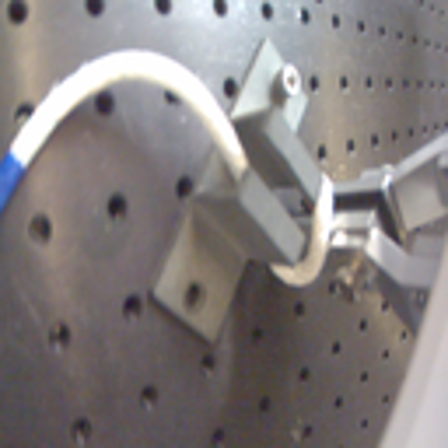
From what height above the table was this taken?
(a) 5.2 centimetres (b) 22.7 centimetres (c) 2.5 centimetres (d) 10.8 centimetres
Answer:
d
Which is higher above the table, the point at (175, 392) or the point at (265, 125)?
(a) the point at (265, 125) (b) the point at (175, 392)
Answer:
a
